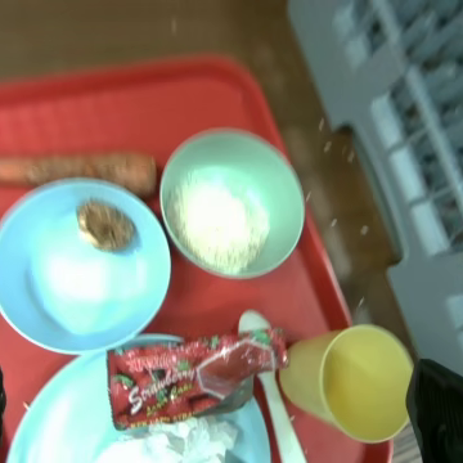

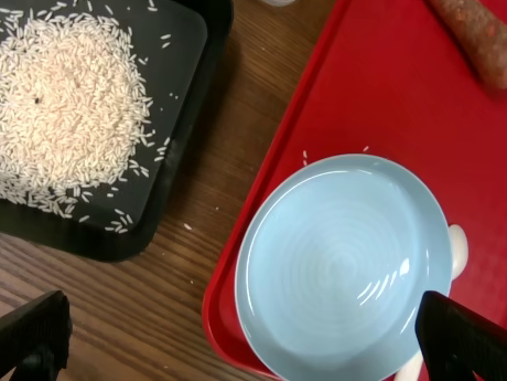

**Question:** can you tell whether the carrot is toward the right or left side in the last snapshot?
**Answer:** right

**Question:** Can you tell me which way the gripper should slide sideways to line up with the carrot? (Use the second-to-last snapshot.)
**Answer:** left

